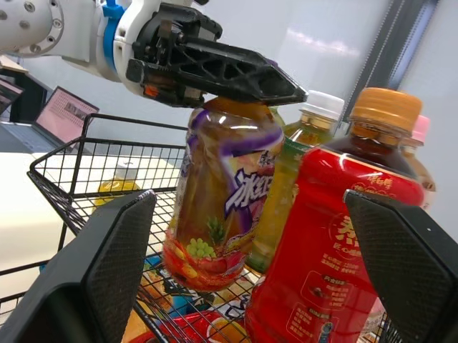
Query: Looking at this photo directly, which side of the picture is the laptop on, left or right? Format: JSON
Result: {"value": "left"}
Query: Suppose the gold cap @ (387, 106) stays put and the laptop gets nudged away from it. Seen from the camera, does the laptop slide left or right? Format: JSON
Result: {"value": "left"}
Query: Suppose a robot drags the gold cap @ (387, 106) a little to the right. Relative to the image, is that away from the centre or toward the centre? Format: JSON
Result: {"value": "away from the centre"}
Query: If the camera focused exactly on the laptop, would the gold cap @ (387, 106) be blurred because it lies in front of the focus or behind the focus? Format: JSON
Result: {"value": "in front of the focus"}
